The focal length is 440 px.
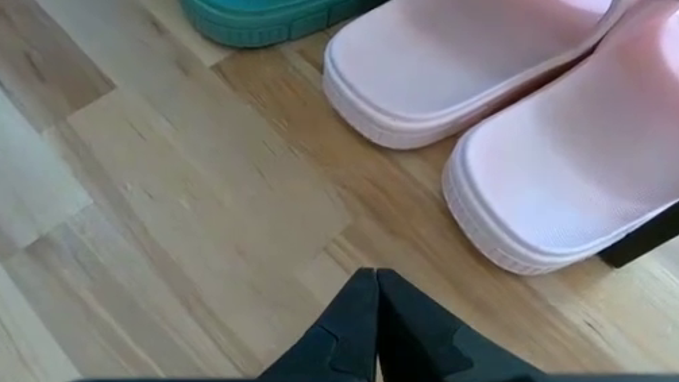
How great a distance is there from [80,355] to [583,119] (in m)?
0.254

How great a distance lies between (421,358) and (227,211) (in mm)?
157

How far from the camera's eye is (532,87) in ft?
0.780

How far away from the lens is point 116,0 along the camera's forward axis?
0.263m

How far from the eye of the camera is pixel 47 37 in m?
0.246

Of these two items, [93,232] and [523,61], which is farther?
[523,61]

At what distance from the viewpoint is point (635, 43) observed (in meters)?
0.244

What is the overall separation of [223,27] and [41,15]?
0.110m

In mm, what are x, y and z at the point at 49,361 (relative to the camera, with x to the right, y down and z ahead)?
(-116, 68, 171)

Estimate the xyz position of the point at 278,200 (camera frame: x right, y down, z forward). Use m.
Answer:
(-0.029, 0.005, 0.214)

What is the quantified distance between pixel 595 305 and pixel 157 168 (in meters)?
0.219

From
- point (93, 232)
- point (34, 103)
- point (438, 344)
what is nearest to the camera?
point (438, 344)

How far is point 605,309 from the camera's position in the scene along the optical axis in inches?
7.99

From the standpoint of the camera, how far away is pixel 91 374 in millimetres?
171

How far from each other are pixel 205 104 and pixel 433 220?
0.133 meters

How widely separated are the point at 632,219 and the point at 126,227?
0.230 metres

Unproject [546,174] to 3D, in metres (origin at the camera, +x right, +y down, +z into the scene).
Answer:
(0.095, -0.007, 0.203)

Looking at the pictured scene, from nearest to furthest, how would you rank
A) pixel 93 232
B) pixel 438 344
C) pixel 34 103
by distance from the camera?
pixel 438 344 → pixel 93 232 → pixel 34 103

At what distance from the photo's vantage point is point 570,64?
0.242 meters

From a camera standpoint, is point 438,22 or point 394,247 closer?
point 394,247

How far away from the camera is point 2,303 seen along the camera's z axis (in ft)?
0.589

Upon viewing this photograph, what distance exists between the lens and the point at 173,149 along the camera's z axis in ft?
0.724

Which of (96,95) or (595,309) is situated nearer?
(595,309)
